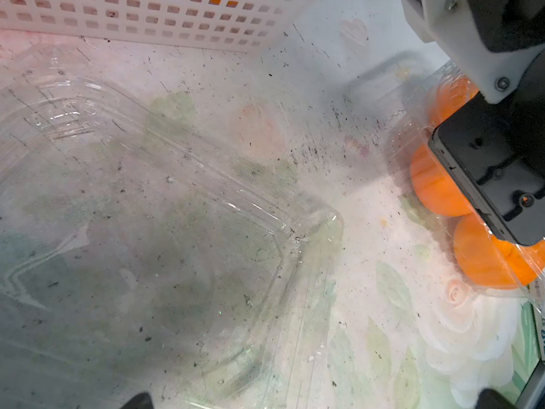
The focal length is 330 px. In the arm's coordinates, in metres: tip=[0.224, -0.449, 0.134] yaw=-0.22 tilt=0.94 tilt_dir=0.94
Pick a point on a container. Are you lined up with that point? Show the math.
Container: pixel (81, 267)
Where the gripper would land if lowered vertically: (218, 368)
Gap right in the image ≈ -0.078 m
Gap up in the image ≈ 0.049 m
Image right, in the arm's axes = (cos(yaw), sin(yaw)) = (cos(-0.22), sin(-0.22)) = (0.976, -0.218)
Image up, in the arm's axes = (-sin(yaw), cos(yaw)) = (0.218, 0.976)
Move = gap right · image right + gap up · image up = -0.078 · (0.976, -0.218) + 0.049 · (0.218, 0.976) = (-0.065, 0.065) m
Target = tip + move = (0.224, -0.449) + (-0.065, 0.065) = (0.159, -0.384) m
Distance to move = √((-0.065)² + 0.065²) = 0.092 m
Lined up (within 0.02 m)? 0.092 ≥ 0.02, so no
